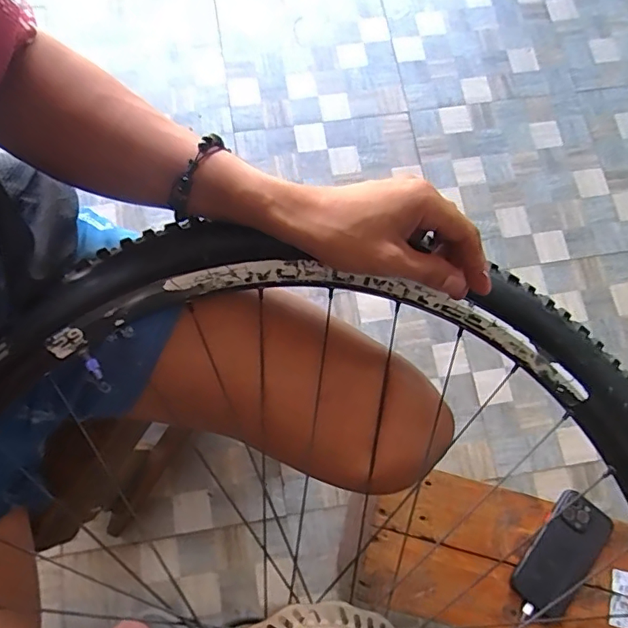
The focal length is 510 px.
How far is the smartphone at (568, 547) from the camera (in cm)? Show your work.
Opposite edges: (594, 505), (524, 616)
Real size parallel to the image plane ≈ 18.5 cm
Size in pixels = sqrt((594 - 524)^2 + (616 - 505)^2) = 131 px
Distance = focal length * real size / size in pixels = 510 * 18.5 / 131 = 72.0 cm
